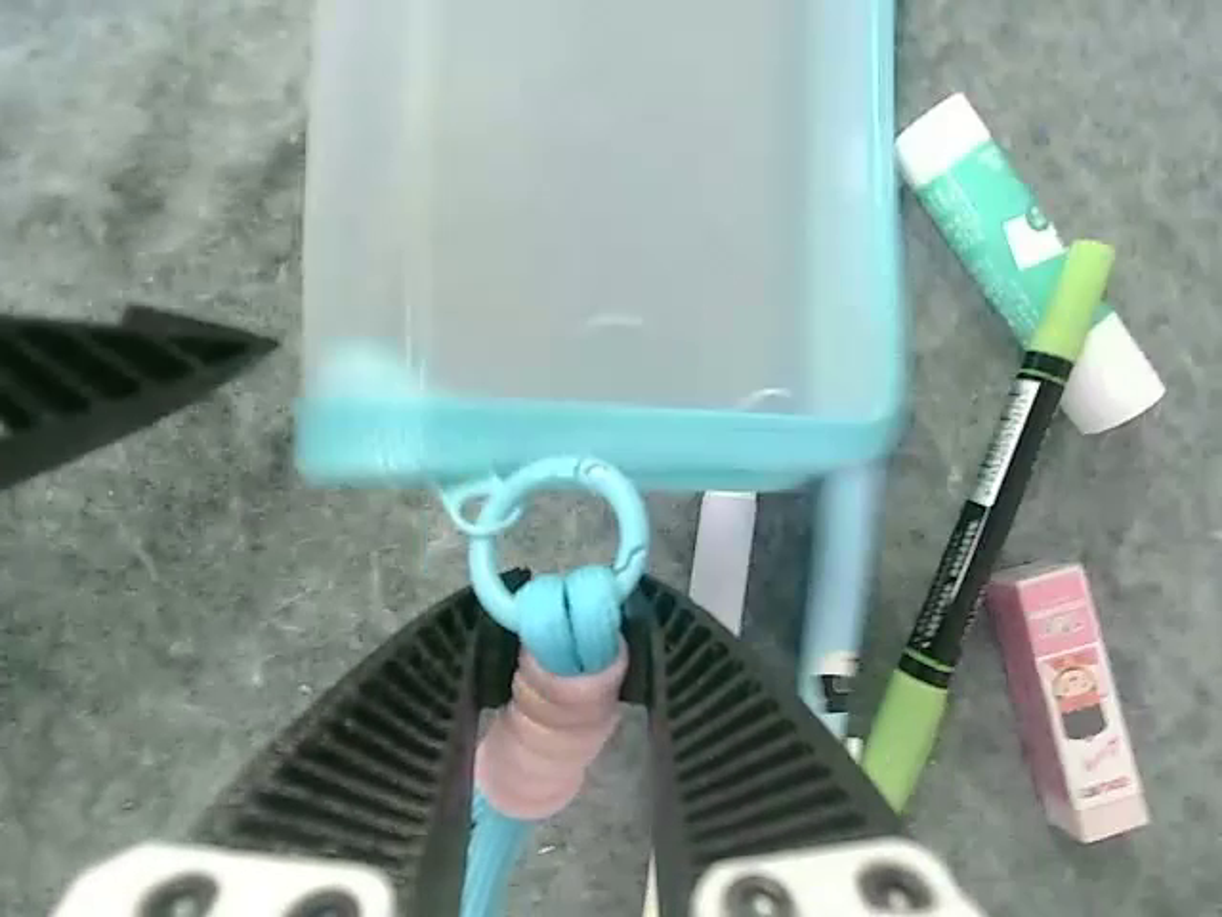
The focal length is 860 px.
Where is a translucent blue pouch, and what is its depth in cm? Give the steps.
Location: (594, 213)
Endpoints: (304, 245), (898, 245)
Size in the image = 898 − 304 = 594 px
Physical size ≈ 13.4 cm
Distance = focal length × physical size ÷ size in the image = 860 × 13.4 ÷ 594 = 19.4 cm
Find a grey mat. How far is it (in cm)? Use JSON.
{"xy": [115, 155], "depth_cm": 18.9}
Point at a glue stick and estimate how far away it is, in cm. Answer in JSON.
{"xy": [1012, 237], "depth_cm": 18.9}
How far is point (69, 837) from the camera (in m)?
0.181
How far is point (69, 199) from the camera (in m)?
0.188
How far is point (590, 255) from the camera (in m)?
0.193
